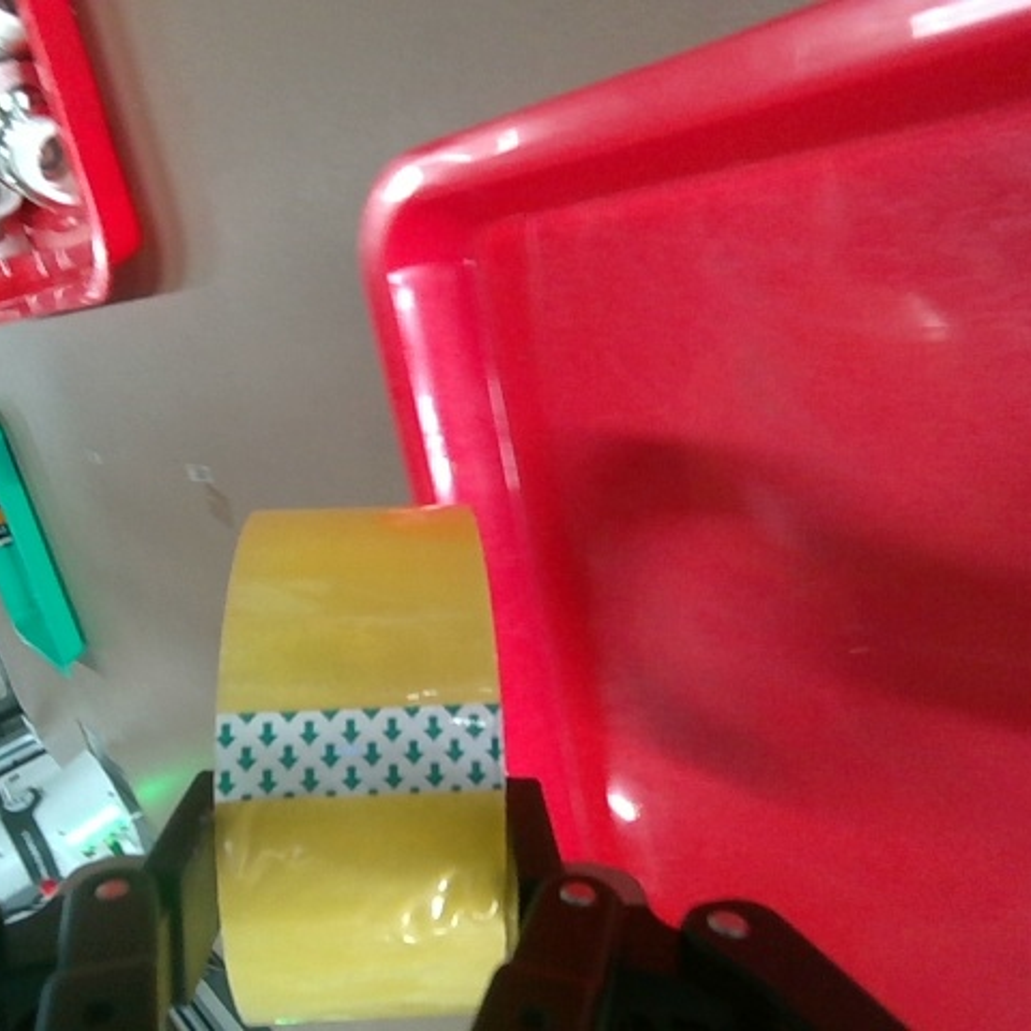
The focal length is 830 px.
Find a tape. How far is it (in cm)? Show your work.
Pixel: (359, 825)
Opposite edges: (218, 771), (501, 756)
Size in the image = √((501 − 218)² + (771 − 756)²) = 283 px
Physical size ≈ 4.8 cm
Depth = focal length × physical size ÷ size in the image = 830 × 4.8 ÷ 283 = 14.1 cm
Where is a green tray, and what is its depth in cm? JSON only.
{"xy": [52, 639], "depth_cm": 101.6}
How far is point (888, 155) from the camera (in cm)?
17.0
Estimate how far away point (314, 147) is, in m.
0.313
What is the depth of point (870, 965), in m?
0.255
